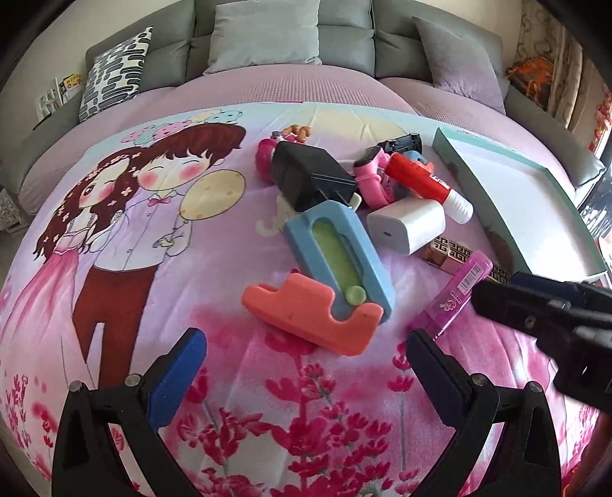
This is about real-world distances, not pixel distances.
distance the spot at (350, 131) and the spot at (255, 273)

About 22.4 cm.

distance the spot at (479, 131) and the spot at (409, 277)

About 52.9 cm.

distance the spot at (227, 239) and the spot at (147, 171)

About 16.1 cm.

